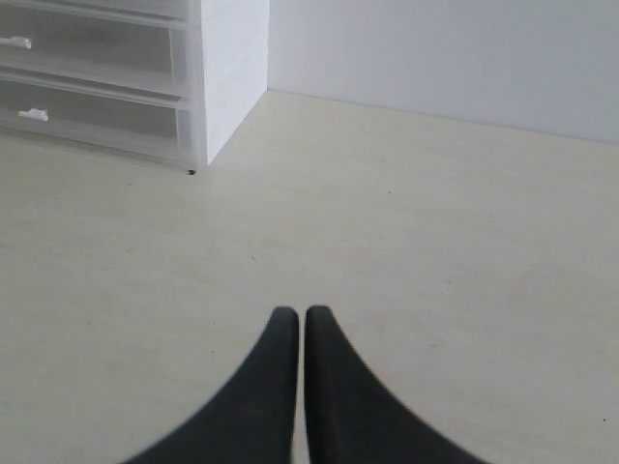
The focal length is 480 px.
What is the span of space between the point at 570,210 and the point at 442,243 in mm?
161

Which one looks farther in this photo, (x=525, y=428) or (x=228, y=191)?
(x=228, y=191)

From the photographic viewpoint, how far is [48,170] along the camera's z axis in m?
0.47

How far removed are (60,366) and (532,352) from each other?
1.017 feet

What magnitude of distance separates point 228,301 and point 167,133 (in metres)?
0.21

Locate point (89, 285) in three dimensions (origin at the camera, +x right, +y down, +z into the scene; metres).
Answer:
(-0.159, 0.054, 0.350)

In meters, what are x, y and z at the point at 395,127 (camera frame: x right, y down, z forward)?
(0.114, -0.110, 0.626)

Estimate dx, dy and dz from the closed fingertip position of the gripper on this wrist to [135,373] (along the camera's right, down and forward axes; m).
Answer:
(-0.105, 0.068, 0.174)

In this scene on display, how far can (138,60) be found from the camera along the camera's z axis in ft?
1.47

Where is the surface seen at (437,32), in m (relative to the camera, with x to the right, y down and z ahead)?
(0.161, -0.223, 0.598)

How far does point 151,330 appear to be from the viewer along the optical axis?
0.32 m

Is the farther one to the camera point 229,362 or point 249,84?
point 249,84

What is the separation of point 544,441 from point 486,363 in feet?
0.18

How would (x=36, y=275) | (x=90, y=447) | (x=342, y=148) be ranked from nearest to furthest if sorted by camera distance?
(x=90, y=447)
(x=36, y=275)
(x=342, y=148)

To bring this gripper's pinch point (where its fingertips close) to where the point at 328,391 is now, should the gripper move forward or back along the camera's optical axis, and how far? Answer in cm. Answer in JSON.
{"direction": "back", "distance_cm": 4.1}

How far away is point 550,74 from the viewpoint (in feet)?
1.96

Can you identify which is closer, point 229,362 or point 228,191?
point 229,362

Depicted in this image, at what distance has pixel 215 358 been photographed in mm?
309

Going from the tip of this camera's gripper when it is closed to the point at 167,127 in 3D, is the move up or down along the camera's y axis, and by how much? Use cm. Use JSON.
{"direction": "up", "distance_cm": 11.6}

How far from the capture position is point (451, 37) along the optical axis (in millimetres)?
597

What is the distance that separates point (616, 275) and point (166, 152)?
0.43 meters

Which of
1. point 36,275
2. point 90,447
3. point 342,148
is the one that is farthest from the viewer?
point 342,148

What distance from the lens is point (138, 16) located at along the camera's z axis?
42.0 centimetres

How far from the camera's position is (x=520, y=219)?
46.9 centimetres

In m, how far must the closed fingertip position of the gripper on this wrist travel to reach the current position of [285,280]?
0.25

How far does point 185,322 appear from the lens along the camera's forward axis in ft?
1.08

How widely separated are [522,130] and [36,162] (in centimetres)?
58.7
